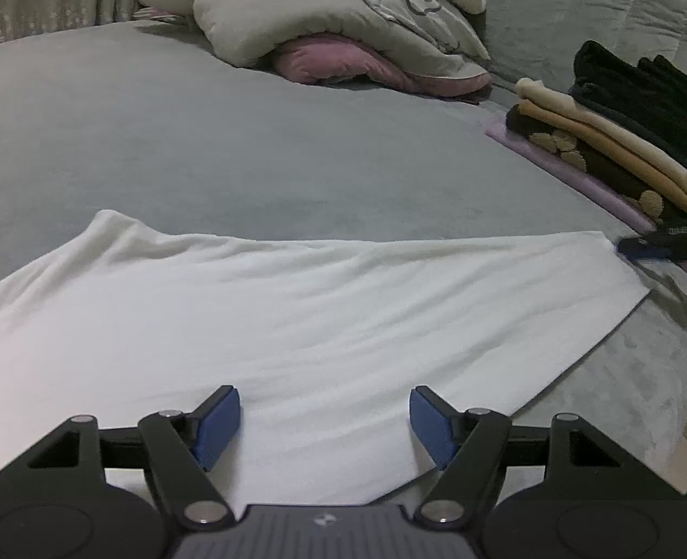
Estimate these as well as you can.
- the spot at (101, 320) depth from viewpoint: 16.8 centimeters
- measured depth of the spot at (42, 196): 23.8 centimeters
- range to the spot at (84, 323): 16.3 centimeters
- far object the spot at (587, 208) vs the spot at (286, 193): the spot at (587, 208)
